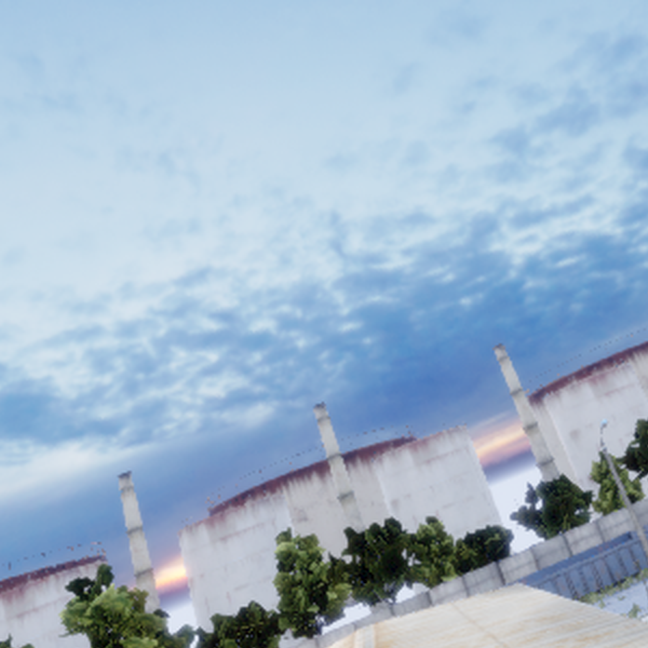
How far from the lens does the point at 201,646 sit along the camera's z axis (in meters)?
58.3

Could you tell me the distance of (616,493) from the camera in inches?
2402

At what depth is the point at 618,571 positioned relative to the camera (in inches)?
1870

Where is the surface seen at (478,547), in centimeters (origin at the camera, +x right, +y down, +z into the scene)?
(1367, 1860, 5939)

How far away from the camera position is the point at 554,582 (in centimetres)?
4766

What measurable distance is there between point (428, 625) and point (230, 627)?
130ft

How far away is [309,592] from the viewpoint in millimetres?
57176

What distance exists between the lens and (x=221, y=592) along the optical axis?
84720mm

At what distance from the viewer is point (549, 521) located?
56.5 metres

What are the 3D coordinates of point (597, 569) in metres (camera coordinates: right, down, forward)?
(19.40, 16.89, 47.68)

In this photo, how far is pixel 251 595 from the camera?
84034 millimetres

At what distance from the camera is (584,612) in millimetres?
19147

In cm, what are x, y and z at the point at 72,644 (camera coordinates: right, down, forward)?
(-2575, 3404, 8534)

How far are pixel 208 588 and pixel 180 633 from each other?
5427cm

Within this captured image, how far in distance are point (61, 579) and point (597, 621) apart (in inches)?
3173
